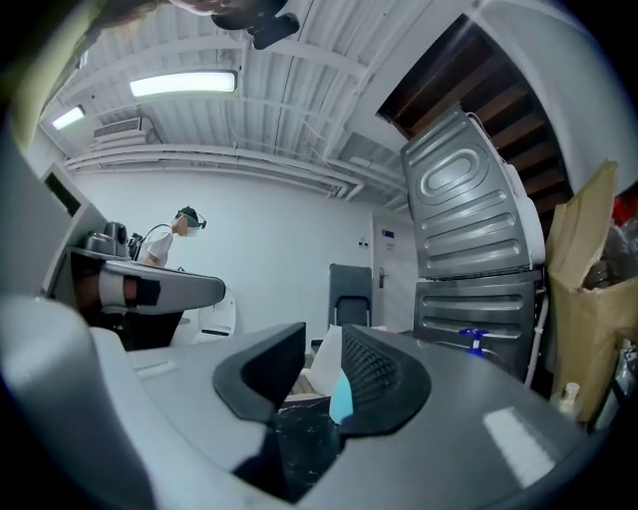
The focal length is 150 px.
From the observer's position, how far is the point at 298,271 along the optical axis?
76.18 inches

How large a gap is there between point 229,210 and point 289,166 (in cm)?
97.5

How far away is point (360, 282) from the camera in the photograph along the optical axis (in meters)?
2.014

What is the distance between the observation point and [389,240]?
2.584 metres

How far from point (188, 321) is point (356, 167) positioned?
8.885 feet

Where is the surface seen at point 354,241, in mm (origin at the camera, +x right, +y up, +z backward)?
(520, 156, -2315)

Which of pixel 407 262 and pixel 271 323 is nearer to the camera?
pixel 271 323

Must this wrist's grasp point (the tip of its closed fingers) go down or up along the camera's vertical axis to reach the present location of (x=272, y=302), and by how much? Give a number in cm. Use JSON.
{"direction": "down", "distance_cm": 57.1}

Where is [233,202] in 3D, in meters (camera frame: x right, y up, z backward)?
(-1.180, 0.661, -1.816)

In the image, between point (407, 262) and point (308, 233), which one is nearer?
point (308, 233)

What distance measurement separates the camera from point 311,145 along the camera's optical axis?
178.6cm

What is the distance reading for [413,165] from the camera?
0.714 m

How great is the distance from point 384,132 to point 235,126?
5.758 feet

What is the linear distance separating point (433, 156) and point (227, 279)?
213.6 cm

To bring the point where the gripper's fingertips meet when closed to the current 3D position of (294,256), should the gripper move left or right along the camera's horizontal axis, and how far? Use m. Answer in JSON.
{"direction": "left", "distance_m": 0.342}

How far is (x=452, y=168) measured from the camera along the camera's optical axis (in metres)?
0.499

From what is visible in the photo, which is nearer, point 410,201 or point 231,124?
point 410,201

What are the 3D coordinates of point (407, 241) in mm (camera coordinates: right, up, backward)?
(1705, 198, -2742)

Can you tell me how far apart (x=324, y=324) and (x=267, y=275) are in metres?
0.992

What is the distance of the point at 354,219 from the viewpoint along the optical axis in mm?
2403

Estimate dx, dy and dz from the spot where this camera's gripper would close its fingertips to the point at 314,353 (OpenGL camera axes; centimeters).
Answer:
(-7.9, -127.3, -163.5)

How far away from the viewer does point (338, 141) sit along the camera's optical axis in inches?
57.54

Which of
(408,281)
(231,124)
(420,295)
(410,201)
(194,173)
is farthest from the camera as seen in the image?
(408,281)

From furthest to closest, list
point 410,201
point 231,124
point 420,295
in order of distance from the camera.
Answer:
point 231,124, point 410,201, point 420,295

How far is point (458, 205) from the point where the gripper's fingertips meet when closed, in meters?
0.736

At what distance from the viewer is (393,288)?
2.416 metres

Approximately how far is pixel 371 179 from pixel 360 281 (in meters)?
1.513
